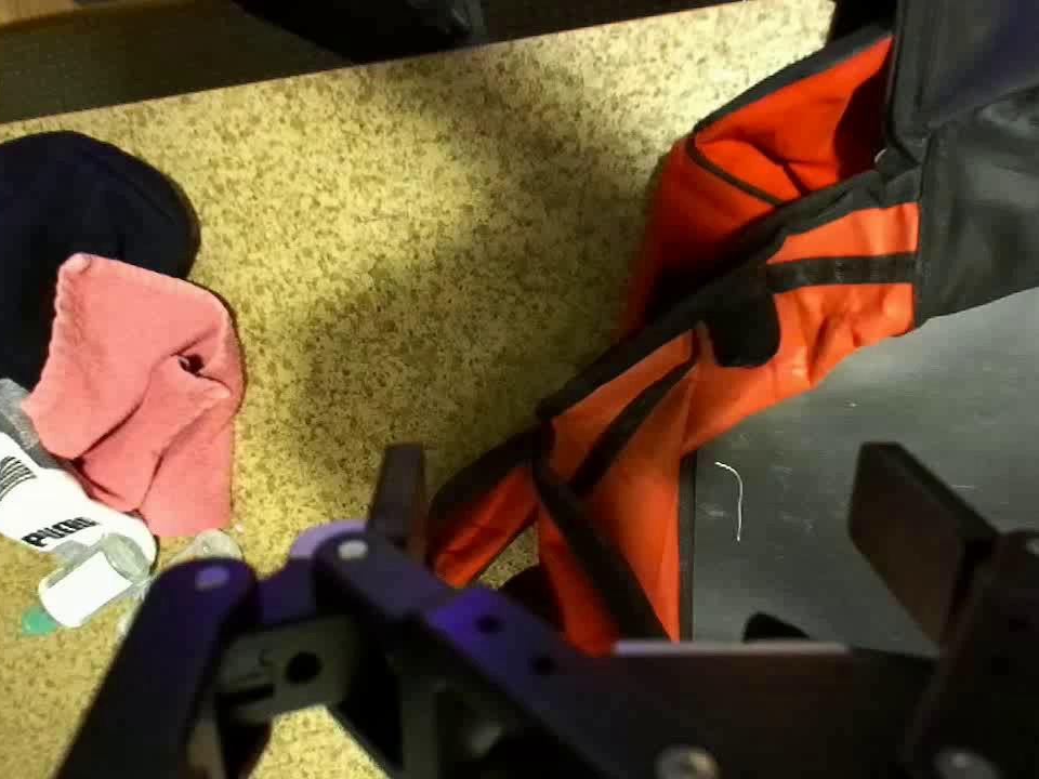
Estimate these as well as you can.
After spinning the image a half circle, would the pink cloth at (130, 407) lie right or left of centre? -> right
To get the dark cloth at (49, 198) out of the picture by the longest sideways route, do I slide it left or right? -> right
